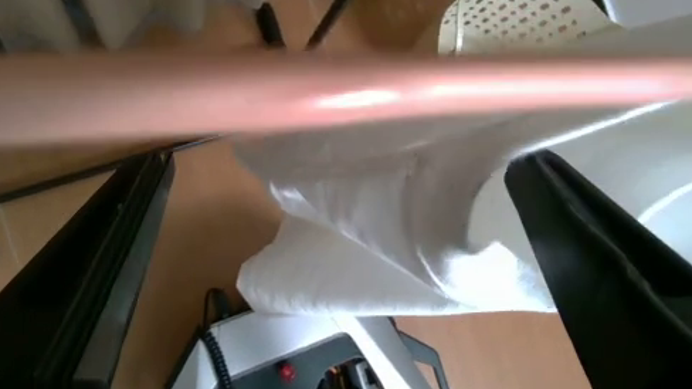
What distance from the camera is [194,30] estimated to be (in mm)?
1057

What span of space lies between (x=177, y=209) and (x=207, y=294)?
20.7 centimetres

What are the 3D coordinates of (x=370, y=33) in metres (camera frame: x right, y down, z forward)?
(0.065, -0.430, 1.231)

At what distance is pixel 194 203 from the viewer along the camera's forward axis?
41.55 inches

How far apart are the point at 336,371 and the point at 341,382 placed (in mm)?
25

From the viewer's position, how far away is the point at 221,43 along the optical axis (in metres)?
1.108

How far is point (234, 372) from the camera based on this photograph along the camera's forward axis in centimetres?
87.0

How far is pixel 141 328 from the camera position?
98.1cm

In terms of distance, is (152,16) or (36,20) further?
(152,16)

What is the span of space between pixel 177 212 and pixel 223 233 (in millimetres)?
115

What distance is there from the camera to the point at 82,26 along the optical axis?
888mm

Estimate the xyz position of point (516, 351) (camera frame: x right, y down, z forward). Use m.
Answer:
(0.446, 0.412, 1.262)

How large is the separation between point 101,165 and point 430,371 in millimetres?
844

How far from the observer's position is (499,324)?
49.50 inches

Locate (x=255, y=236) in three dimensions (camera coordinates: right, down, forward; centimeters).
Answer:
(-21.4, 9.9, 108.7)

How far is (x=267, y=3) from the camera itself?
1.137 meters

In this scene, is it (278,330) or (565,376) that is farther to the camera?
(565,376)

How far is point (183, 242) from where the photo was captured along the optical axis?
1036mm

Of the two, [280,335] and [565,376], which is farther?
[565,376]

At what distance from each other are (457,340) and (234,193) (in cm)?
67.7

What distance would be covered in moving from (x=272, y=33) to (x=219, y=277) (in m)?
0.613
